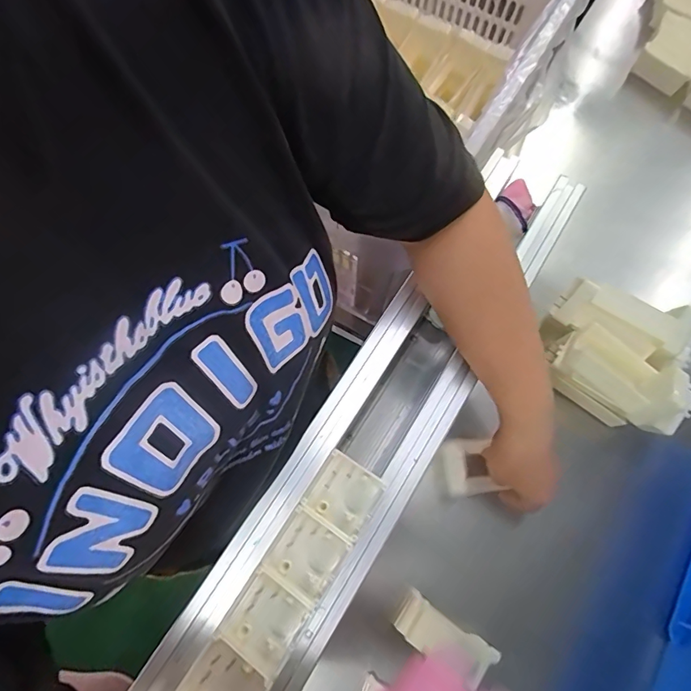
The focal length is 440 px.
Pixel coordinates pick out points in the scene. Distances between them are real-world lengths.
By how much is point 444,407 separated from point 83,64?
330mm

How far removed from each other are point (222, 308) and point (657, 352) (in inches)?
17.93

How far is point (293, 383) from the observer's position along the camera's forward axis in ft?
0.893

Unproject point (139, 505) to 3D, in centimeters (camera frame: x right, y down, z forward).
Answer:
(-10.0, 7.8, 21.6)

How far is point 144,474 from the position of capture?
21.3cm

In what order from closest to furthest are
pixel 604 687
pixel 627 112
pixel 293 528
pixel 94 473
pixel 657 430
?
pixel 94 473
pixel 293 528
pixel 657 430
pixel 604 687
pixel 627 112

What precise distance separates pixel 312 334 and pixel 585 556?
523mm

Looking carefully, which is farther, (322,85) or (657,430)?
(657,430)

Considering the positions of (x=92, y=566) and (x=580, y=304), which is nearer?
(x=92, y=566)

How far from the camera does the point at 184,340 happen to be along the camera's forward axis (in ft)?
0.702

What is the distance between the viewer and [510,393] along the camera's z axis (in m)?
0.366

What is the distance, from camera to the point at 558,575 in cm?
58.8

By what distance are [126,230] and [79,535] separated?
136mm

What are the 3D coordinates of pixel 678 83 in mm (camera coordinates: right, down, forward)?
(492, -388, 647)

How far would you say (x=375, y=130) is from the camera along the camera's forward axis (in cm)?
23.6

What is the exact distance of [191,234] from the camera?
0.626ft

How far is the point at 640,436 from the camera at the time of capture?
1.865 feet

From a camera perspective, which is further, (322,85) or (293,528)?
(293,528)

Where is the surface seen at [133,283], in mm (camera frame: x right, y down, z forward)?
(-92, -27, 188)

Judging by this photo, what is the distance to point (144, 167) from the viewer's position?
0.169m

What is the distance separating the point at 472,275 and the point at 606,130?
627mm

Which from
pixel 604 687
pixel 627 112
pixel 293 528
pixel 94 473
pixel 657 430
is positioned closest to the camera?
pixel 94 473

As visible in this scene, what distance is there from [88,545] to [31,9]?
210mm
